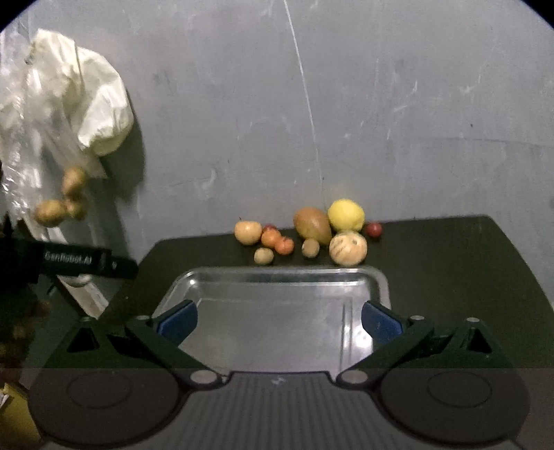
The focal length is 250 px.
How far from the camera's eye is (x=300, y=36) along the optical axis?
0.28 m

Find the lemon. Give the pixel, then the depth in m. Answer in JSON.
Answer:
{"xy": [346, 215], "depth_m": 0.382}

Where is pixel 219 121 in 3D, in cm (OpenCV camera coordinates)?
(-10.0, -20.2, 39.4)

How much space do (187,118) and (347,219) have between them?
0.33 m

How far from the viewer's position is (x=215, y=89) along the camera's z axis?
0.36 meters

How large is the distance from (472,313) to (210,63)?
0.52 metres

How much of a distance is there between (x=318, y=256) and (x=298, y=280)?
0.184 ft

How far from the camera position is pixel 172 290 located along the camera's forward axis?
0.35 meters

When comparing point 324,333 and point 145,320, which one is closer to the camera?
point 145,320

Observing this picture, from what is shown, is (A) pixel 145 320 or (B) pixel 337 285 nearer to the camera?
(A) pixel 145 320

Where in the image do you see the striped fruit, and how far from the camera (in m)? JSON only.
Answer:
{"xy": [347, 248], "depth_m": 0.325}

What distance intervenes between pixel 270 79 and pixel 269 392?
40.1cm

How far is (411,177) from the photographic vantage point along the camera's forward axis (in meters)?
0.37

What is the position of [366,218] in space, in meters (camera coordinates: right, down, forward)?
(0.159, -0.038, 0.437)

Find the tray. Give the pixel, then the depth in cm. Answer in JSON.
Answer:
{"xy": [277, 275], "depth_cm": 34.8}

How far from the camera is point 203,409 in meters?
0.04

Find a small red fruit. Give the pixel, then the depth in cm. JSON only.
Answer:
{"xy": [374, 228], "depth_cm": 37.4}

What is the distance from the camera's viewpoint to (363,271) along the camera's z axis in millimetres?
315

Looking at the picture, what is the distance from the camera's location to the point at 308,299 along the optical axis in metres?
0.31

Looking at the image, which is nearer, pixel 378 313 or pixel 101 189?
pixel 378 313

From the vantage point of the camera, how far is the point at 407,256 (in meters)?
0.33
